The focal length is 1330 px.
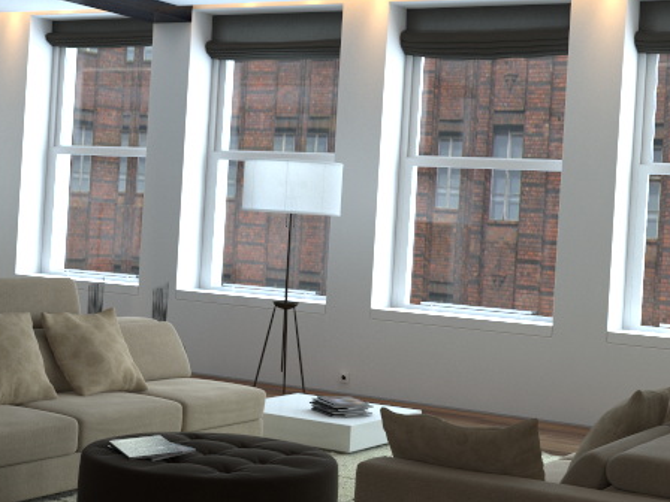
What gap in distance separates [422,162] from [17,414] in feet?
16.5

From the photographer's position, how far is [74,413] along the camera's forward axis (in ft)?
19.9

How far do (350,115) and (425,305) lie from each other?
1.56 meters

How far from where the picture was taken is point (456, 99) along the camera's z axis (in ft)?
33.2

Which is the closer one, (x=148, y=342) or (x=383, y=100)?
(x=148, y=342)

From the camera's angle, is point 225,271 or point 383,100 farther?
point 225,271

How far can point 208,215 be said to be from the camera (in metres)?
11.2

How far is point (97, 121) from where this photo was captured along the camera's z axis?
38.9 feet

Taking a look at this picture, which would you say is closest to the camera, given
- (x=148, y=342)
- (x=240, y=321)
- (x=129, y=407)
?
(x=129, y=407)

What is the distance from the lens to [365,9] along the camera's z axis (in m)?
10.1

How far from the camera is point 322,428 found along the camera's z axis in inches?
297

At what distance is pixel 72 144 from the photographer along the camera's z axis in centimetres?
1201

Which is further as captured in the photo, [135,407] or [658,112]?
[658,112]

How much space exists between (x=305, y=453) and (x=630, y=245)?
14.8 ft

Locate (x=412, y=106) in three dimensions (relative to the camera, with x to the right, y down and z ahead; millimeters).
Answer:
(598, -1123, 10297)

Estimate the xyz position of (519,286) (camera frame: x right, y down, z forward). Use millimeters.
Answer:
(1361, 257, 9817)

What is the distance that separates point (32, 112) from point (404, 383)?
14.5 ft

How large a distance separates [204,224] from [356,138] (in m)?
1.80

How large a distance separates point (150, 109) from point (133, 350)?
14.1ft

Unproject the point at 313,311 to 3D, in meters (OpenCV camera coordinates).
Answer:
(-0.17, 0.47, 10.30)

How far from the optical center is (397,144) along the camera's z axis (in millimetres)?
10252

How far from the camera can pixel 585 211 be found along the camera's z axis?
9.22 m

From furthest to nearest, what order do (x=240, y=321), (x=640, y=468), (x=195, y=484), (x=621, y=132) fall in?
(x=240, y=321), (x=621, y=132), (x=195, y=484), (x=640, y=468)
